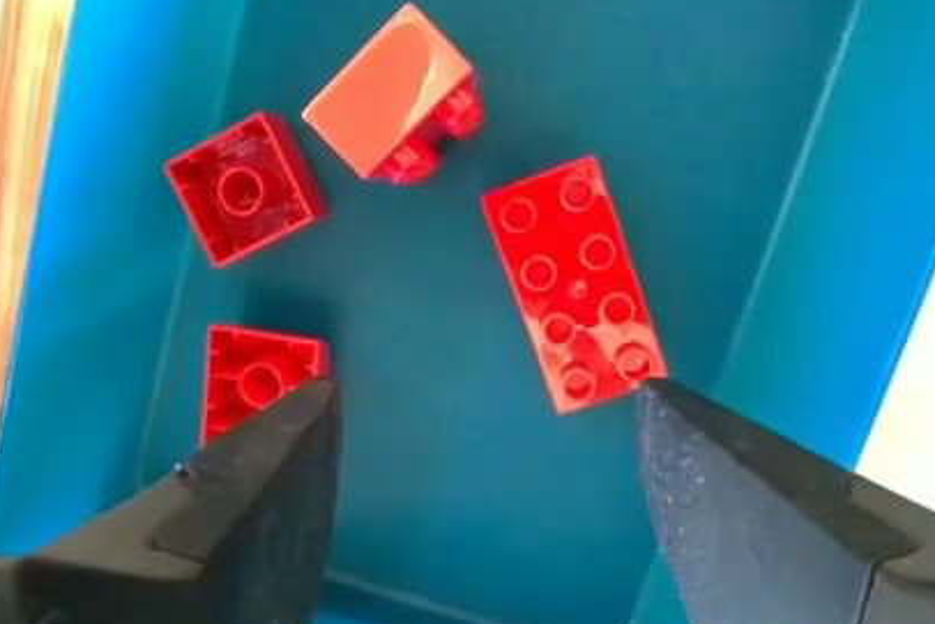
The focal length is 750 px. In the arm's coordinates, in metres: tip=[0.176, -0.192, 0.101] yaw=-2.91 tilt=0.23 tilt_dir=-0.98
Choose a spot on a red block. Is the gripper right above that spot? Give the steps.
Red block: pixel (549, 212)
Going straight down, the gripper lands at: (501, 299)
Offset right in the image ≈ 0.012 m
Offset up in the image ≈ 0.026 m
Image right, in the arm's axes = (cos(yaw), sin(yaw)) = (cos(-2.91), sin(-2.91)) = (-0.973, -0.230)
Image up, in the arm's axes = (-sin(yaw), cos(yaw)) = (0.230, -0.973)
Move = offset right × image right + offset up × image up = 0.012 × (-0.973, -0.230) + 0.026 × (0.230, -0.973) = (-0.006, -0.028) m
New position = tip + move = (0.176, -0.192) + (-0.006, -0.028) = (0.170, -0.220) m
Length of the move = √((-0.006)² + (-0.028)²) = 0.029 m
Lined up (within 0.02 m)? 0.029 ≥ 0.02, so no
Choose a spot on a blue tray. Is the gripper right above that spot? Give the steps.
Blue tray: pixel (742, 28)
Going straight down, the gripper lands at: (501, 299)
Offset right in the image ≈ 0.066 m
Offset up in the image ≈ 0.076 m
Image right, in the arm's axes = (cos(yaw), sin(yaw)) = (cos(-2.91), sin(-2.91)) = (-0.973, -0.230)
Image up, in the arm's axes = (-sin(yaw), cos(yaw)) = (0.230, -0.973)
Move = offset right × image right + offset up × image up = 0.066 × (-0.973, -0.230) + 0.076 × (0.230, -0.973) = (-0.047, -0.089) m
New position = tip + move = (0.176, -0.192) + (-0.047, -0.089) = (0.129, -0.281) m
Length of the move = √((-0.047)² + (-0.089)²) = 0.101 m
Lined up (within 0.02 m)? 0.101 ≥ 0.02, so no
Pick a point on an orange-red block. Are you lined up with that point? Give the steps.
Orange-red block: pixel (399, 102)
Going straight down, the gripper lands at: (501, 299)
Offset right in the image ≈ -0.021 m
Offset up in the image ≈ 0.050 m
Image right, in the arm's axes = (cos(yaw), sin(yaw)) = (cos(-2.91), sin(-2.91)) = (-0.973, -0.230)
Image up, in the arm's axes = (-sin(yaw), cos(yaw)) = (0.230, -0.973)
Move = offset right × image right + offset up × image up = -0.021 × (-0.973, -0.230) + 0.050 × (0.230, -0.973) = (0.032, -0.044) m
New position = tip + move = (0.176, -0.192) + (0.032, -0.044) = (0.208, -0.236) m
Length of the move = √(0.032² + (-0.044)²) = 0.054 m
Lined up (within 0.02 m)? 0.054 ≥ 0.02, so no
